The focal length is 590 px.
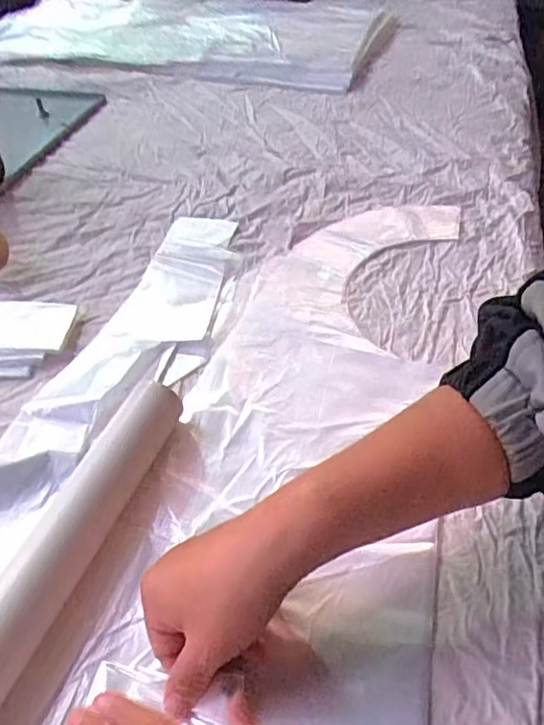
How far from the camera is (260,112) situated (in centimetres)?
84.5

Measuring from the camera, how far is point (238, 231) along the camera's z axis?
62.9 cm

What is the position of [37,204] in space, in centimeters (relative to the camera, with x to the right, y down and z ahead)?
(-27.0, -18.1, 70.2)

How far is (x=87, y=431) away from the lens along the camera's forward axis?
0.432 meters

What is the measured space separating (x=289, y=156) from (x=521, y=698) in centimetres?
63.0

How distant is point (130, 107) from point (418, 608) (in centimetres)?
80.7

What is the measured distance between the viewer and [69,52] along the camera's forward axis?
1.047 meters

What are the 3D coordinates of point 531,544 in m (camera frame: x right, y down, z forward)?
(0.163, 0.114, 0.360)

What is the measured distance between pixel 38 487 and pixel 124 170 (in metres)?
0.470

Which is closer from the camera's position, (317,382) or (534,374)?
(534,374)

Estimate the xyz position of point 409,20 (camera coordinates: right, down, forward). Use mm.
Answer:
(240, -592, 1063)

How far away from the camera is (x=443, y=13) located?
1.100 meters

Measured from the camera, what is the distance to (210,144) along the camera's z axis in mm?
772

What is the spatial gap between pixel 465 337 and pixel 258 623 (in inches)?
12.27

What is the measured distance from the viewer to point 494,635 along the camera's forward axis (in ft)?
1.045

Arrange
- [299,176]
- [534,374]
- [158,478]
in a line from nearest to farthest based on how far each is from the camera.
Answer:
[534,374] → [158,478] → [299,176]

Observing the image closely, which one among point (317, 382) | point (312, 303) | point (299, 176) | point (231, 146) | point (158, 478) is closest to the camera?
point (158, 478)

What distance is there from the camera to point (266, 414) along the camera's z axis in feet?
1.463

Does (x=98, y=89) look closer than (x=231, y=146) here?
No

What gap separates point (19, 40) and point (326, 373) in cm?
96.8

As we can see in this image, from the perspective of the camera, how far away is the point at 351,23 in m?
1.046

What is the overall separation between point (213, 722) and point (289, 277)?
38.1 cm

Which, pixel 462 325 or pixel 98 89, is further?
pixel 98 89
